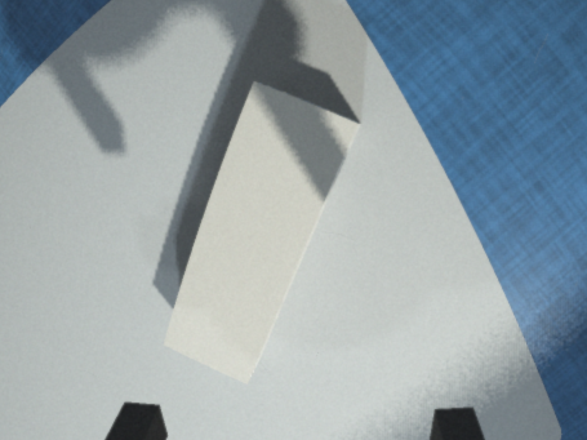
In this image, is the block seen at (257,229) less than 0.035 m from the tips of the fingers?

nope

